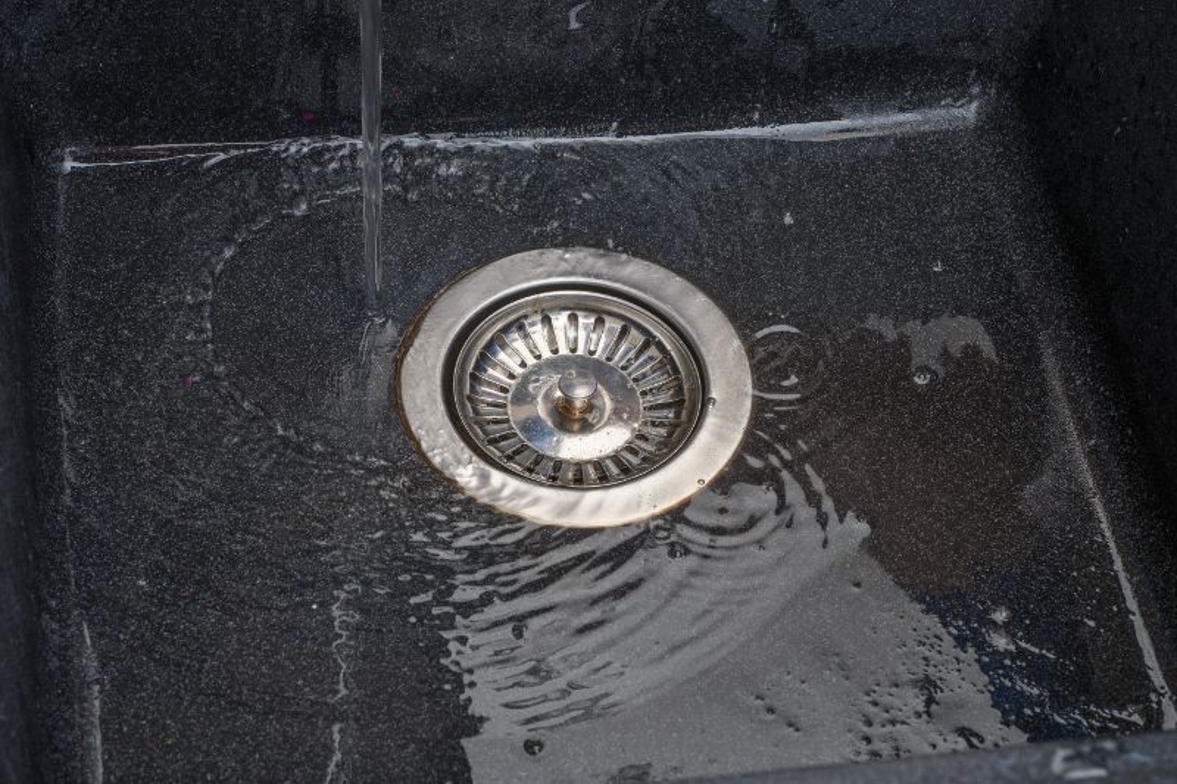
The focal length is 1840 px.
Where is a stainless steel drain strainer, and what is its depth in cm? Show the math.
Pixel: (577, 387)
Edge pixels: (400, 372), (751, 399)
Size in the image = sqrt((751 - 400)^2 + (399 - 372)^2) = 352 px
Real size ≈ 11.3 cm
Depth = focal length * real size / size in the image = 1840 * 11.3 / 352 = 59.1 cm
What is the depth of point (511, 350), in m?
0.600
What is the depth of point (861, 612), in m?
0.531
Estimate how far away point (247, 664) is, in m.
0.510
